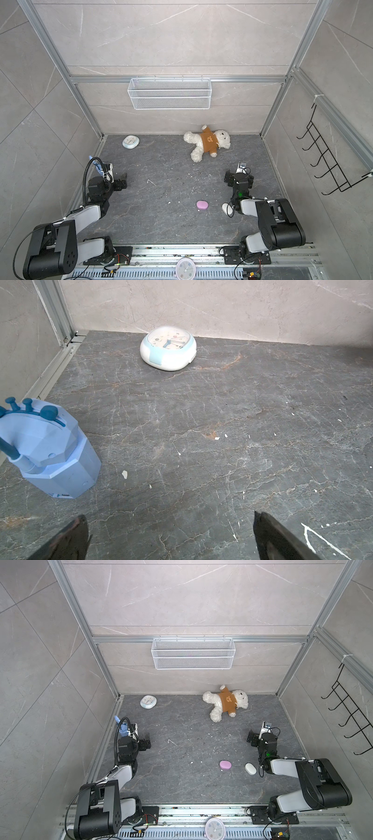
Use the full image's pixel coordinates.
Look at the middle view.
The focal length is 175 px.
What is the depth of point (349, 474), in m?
0.222
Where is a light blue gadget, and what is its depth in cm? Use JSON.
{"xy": [51, 453], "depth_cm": 14.1}
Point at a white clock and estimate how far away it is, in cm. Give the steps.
Position in the image: (167, 348)
Edges: (142, 341), (195, 355)
Span in pixels = sqrt((195 - 142)**2 + (355 - 341)**2) = 55 px
True span ~ 10.2 cm
Distance from the camera = focal length * true span / span in pixels = 175 * 10.2 / 55 = 32.5 cm
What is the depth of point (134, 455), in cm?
22.4
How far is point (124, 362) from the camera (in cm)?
33.9
